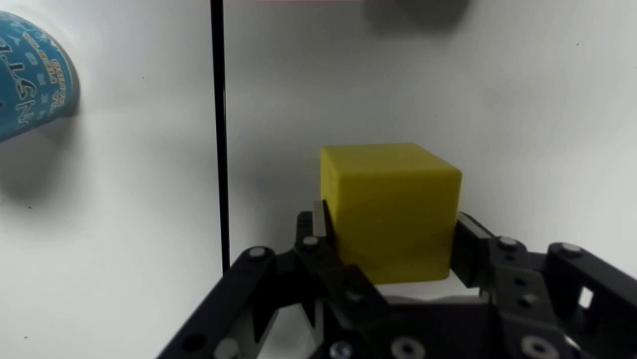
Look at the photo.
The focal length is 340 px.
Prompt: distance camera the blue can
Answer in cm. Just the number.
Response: 18.0

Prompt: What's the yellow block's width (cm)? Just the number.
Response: 5.2

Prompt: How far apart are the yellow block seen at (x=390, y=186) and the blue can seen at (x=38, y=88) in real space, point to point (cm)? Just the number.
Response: 18.8

